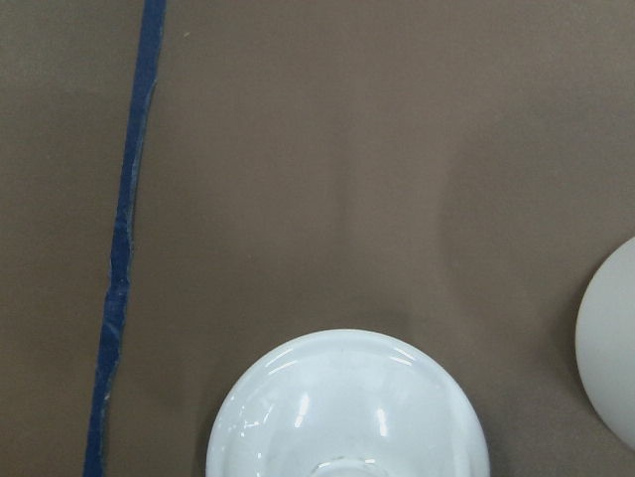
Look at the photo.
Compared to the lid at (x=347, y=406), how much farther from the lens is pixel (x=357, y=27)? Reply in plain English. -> Pixel (x=357, y=27) sits 1.0 inches further back.
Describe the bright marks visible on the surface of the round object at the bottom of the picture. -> shiny white light reflections
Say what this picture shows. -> Two round white objects, one glossy and one partly cut off at the right edge, sit on a brown surface with a strip of blue tape running down the left side.
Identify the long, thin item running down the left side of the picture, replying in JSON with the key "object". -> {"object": "strip of blue tape"}
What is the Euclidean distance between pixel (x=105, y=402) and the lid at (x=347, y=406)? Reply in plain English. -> Somewhere around 4.0 inches.
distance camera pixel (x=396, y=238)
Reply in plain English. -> 7.4 inches.
